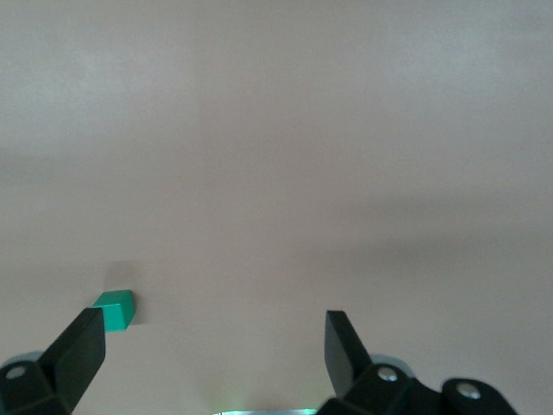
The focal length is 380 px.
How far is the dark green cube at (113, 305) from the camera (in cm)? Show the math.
True size ≈ 6.7 cm
Opposite edges: (111, 291), (117, 331)
Apparent size = √((117 - 111)² + (331 - 291)²) = 40 px
Distance = focal length · true size / apparent size = 380 · 6.7 / 40 = 63.6 cm
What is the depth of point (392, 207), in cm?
61.5
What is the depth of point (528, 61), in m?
0.573
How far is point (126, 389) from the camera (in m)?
0.681
